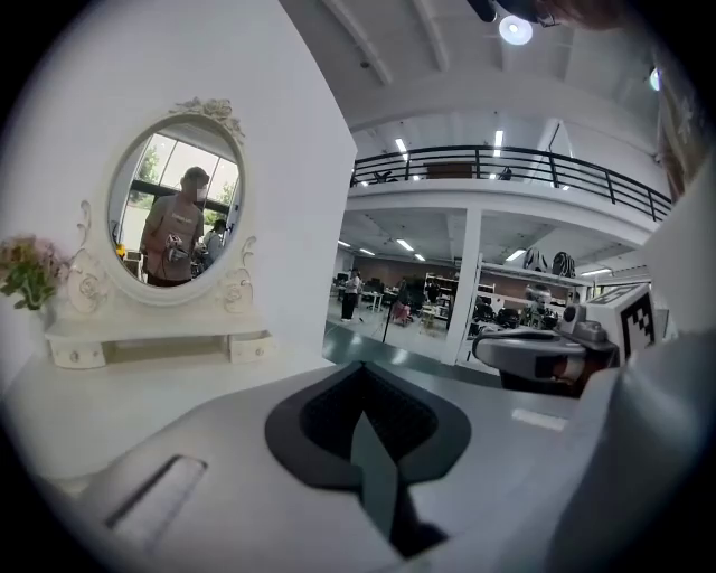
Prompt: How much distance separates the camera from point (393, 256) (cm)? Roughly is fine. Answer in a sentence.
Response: Point (393, 256) sits 465 centimeters from the camera.

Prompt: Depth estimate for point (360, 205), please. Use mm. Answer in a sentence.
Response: Point (360, 205) sits 3156 millimeters from the camera.

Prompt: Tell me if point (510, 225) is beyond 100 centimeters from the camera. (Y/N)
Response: Y

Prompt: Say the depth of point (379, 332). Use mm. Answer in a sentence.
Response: The camera sees point (379, 332) at a depth of 3600 millimeters.

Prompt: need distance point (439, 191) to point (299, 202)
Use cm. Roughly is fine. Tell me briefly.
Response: Straight-line distance, point (439, 191) to point (299, 202): 245 centimeters.

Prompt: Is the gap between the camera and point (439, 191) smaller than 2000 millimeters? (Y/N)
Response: N

